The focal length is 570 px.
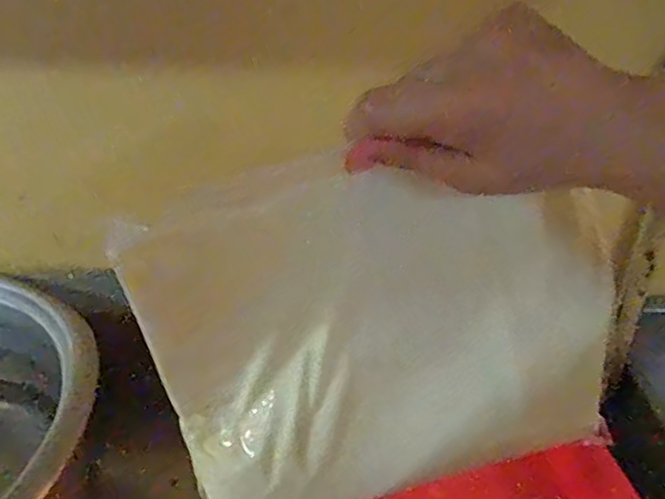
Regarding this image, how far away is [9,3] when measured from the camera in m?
0.547

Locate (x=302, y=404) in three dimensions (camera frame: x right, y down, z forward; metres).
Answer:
(-0.015, 0.081, 0.297)

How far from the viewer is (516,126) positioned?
1.748ft

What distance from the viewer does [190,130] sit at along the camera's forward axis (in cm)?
59.9

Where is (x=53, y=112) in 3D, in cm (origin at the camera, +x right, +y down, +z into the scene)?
(-28.6, -14.0, 59.7)

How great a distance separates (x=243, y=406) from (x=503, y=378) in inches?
5.70

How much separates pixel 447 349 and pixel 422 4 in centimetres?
41.9

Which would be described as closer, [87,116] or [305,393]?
[305,393]

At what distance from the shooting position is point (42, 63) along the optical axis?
1.884 feet

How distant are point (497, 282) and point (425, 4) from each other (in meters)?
0.394

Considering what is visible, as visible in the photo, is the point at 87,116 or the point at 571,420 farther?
the point at 87,116

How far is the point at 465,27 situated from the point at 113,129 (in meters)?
0.379

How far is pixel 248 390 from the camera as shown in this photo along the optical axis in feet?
0.986

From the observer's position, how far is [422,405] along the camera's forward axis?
1.019 ft

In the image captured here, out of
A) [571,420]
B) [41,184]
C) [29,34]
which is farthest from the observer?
[41,184]

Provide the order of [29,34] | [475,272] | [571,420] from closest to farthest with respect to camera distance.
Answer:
1. [475,272]
2. [571,420]
3. [29,34]

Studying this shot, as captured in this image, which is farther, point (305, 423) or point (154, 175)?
point (154, 175)

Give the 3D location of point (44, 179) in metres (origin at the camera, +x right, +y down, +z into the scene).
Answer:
(-0.308, -0.074, 0.622)

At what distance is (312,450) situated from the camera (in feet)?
0.990

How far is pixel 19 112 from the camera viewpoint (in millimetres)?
593

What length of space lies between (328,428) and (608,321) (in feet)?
0.610

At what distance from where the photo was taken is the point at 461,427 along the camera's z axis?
1.046 feet

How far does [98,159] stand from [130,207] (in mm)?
60
